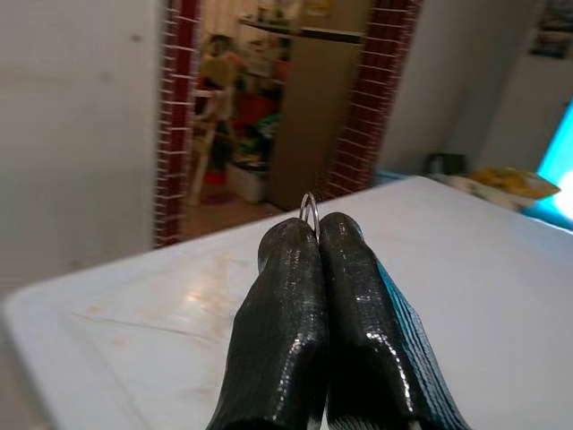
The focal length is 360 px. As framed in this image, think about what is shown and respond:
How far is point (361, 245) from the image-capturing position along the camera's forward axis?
77mm

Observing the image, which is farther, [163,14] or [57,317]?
[163,14]

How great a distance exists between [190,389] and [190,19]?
0.67 metres

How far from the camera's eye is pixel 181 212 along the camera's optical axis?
2.748 ft

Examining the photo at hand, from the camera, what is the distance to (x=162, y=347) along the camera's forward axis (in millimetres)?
244

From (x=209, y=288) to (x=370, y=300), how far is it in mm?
265

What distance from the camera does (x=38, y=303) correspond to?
0.26 meters

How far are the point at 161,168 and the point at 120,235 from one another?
0.576 ft

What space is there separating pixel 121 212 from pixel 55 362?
610 millimetres

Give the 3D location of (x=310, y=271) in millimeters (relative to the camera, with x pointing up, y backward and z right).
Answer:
(-12, -69, 5)

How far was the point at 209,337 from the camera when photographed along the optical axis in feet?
0.85

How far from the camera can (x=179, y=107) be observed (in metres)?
0.74

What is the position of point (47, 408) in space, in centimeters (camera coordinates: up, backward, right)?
(-10.7, -19.6, -13.0)

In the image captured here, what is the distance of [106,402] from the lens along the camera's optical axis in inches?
7.92

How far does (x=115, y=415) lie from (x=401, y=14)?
4.662ft

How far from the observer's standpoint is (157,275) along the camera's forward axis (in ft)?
1.03

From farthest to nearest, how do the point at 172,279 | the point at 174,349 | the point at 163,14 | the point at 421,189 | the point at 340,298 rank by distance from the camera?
the point at 421,189
the point at 163,14
the point at 172,279
the point at 174,349
the point at 340,298

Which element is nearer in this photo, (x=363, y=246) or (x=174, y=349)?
(x=363, y=246)

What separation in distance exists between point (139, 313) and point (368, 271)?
24.5 centimetres

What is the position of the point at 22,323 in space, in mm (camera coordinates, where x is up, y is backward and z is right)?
(-76, -243, -177)

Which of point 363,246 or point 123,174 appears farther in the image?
point 123,174

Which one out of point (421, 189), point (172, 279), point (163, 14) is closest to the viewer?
point (172, 279)

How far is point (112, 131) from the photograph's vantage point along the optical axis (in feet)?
2.35
